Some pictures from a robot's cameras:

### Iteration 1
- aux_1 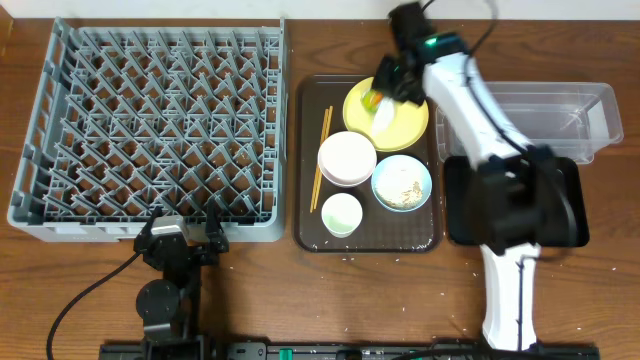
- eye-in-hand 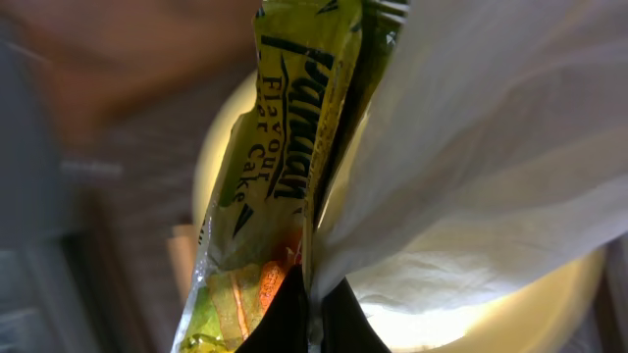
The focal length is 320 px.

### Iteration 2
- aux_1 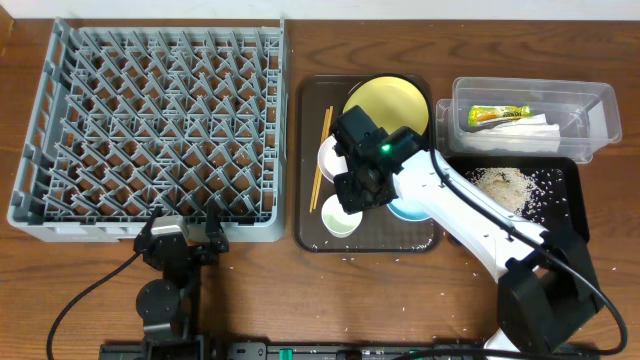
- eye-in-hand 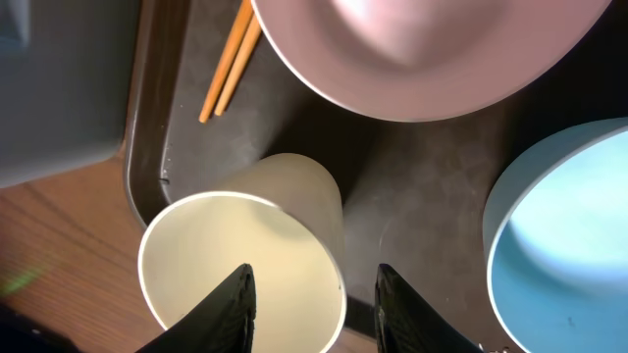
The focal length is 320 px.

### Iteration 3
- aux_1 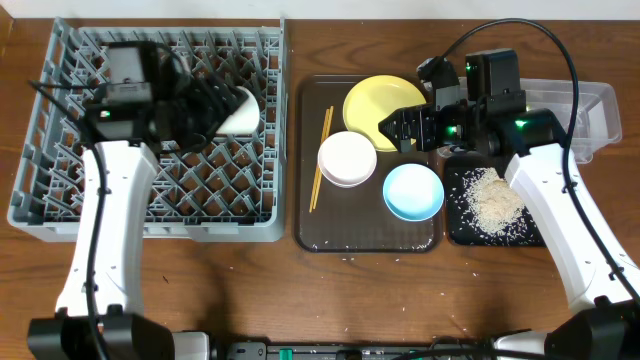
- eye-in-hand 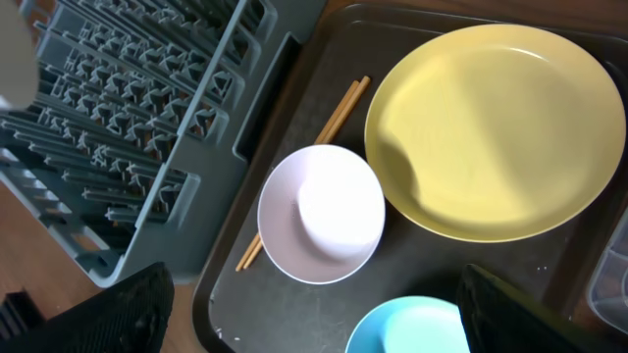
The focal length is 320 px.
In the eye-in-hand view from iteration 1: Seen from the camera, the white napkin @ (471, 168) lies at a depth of 15.6 centimeters.
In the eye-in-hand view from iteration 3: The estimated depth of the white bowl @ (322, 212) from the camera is 32.2 centimeters.
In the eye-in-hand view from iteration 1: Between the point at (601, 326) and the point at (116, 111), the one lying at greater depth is the point at (116, 111).
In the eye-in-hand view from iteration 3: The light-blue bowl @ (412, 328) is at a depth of 26.3 centimeters.
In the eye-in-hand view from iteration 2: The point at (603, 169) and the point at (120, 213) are 28.0 centimeters apart.
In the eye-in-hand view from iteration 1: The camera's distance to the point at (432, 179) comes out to 15.9 centimeters.
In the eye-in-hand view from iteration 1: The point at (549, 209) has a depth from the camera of 14.9 centimeters.
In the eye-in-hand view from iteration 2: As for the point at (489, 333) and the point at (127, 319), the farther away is the point at (127, 319).
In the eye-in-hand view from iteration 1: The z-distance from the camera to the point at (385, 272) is 16.4 centimeters.
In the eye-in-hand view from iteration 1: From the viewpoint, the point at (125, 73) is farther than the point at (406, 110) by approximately 5.6 centimeters.
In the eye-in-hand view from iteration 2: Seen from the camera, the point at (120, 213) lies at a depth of 21.8 centimeters.
